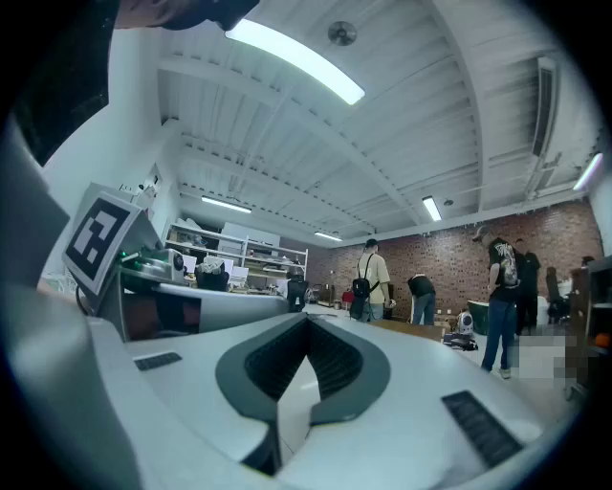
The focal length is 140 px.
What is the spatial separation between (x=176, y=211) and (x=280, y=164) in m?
3.065

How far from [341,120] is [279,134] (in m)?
0.780

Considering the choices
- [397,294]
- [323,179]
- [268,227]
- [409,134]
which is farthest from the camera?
[268,227]

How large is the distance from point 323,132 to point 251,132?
92.4 centimetres

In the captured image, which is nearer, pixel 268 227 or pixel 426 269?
pixel 426 269

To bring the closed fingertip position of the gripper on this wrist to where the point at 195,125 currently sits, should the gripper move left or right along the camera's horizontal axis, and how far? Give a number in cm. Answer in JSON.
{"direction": "left", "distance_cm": 145.4}

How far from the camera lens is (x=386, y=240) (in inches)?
151.81

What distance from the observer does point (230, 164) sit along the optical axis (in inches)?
80.67

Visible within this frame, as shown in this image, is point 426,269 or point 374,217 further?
point 374,217

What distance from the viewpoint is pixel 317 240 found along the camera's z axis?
200.20 inches

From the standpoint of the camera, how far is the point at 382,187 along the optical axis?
2.131 meters

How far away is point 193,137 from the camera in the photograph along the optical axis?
146.3 centimetres

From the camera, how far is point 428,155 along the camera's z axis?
4.917ft

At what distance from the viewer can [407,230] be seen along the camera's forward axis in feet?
11.035

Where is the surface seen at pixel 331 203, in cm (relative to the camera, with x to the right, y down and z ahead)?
(57.1, -90.8, 321.5)

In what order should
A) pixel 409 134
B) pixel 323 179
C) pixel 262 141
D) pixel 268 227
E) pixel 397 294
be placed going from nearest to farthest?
pixel 409 134 < pixel 262 141 < pixel 323 179 < pixel 397 294 < pixel 268 227

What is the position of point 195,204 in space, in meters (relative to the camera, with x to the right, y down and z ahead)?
(-2.939, -1.024, 3.206)

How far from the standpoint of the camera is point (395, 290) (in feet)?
11.070

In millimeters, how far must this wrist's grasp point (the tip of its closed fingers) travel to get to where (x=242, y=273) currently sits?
2976

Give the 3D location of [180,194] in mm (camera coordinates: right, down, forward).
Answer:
(-3267, -1248, 2926)

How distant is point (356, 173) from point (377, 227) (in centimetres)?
256.2

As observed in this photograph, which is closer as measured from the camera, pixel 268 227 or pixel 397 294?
pixel 397 294

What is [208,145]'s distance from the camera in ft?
5.485

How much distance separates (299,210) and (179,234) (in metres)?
3.129

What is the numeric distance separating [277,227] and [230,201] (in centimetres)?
158.3

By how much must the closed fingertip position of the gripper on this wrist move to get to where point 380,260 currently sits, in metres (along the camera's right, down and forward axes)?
(0.904, 0.165, 1.531)

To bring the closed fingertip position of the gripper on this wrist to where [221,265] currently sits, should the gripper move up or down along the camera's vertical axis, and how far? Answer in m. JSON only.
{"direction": "down", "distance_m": 0.250}
